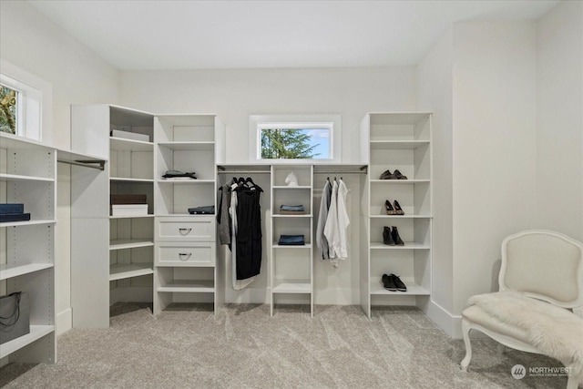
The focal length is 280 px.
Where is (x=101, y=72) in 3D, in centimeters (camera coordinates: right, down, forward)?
(-217, -139, 325)

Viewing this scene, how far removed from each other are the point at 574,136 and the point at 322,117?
227 cm

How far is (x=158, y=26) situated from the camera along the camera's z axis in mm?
2672

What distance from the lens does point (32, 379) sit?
6.51 ft

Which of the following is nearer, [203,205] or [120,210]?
[120,210]

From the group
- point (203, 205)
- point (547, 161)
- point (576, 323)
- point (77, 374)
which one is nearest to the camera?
point (576, 323)

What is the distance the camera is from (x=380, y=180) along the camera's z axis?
121 inches

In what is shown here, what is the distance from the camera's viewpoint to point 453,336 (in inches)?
101

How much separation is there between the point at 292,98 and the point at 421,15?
5.10ft

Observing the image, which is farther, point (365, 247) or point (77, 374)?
point (365, 247)

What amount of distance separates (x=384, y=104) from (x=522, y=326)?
2.57 metres

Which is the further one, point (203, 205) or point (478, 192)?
point (203, 205)

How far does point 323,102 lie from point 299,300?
243 centimetres

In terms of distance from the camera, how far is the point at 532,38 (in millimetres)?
2582

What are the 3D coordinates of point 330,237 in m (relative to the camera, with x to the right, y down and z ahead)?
(0.41, 0.45, 3.02)

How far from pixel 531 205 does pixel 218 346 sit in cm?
306

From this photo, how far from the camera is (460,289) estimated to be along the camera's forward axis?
2.59m

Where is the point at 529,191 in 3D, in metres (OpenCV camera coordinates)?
(2.16, -0.02, 2.58)

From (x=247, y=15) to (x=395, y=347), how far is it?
3.14 m

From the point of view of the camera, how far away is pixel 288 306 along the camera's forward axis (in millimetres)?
3367

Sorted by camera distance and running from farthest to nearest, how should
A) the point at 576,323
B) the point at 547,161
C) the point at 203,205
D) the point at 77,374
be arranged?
the point at 203,205, the point at 547,161, the point at 77,374, the point at 576,323

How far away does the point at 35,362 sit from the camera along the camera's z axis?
216cm

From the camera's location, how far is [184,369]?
2.12 meters
